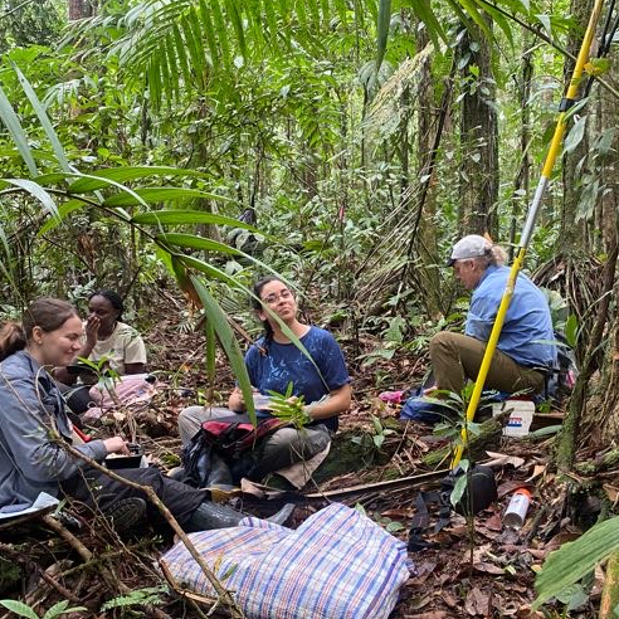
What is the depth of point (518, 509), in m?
3.068
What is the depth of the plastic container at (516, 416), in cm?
404.5
